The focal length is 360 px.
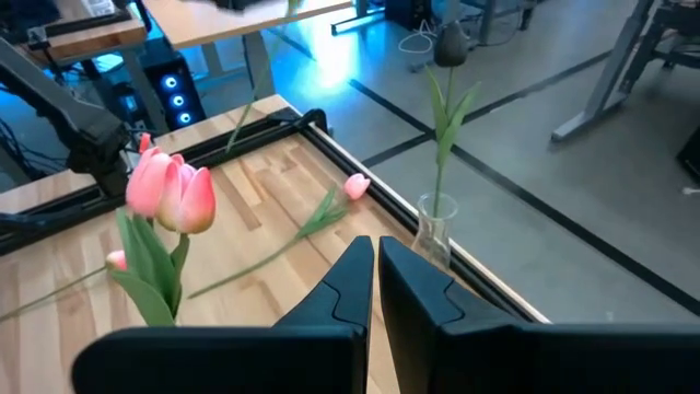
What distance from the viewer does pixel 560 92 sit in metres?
2.441

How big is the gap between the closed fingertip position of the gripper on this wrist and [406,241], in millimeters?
463

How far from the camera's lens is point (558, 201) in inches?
68.06

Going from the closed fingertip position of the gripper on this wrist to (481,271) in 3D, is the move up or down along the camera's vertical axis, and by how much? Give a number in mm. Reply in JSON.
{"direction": "down", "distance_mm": 92}

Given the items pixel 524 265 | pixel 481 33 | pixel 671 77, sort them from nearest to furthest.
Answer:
pixel 524 265 → pixel 671 77 → pixel 481 33

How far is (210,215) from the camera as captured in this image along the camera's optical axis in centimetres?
22.7

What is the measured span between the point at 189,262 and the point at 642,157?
2.330 meters

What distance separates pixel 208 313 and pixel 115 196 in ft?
1.038

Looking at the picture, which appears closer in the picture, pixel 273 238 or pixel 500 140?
pixel 273 238

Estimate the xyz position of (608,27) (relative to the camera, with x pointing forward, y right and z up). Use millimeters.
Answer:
(3148, 2336, 1485)

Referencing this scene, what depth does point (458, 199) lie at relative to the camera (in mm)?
1781

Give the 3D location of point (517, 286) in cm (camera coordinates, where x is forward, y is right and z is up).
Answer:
(142.0, 68.2, -37.0)

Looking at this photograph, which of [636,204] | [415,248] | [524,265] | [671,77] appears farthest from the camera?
[671,77]

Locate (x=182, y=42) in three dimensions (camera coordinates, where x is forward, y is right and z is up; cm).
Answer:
(124.3, -58.4, 53.4)

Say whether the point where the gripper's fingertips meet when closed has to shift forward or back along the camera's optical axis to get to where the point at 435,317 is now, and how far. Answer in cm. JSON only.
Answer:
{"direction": "back", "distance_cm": 4.7}

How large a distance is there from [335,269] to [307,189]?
0.583 meters

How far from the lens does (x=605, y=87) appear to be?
2.016 m

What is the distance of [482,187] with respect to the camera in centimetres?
182.8

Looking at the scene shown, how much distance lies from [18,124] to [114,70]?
0.808 metres

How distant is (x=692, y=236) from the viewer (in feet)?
5.039

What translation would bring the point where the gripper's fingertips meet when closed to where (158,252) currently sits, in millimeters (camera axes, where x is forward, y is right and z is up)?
(141, -145, -23)

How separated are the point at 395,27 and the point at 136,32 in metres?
2.642

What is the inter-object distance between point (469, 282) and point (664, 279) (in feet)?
4.692

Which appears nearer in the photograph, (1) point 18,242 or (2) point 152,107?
(1) point 18,242

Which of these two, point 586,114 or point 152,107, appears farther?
point 586,114

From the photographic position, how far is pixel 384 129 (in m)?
2.242

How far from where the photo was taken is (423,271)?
80 mm
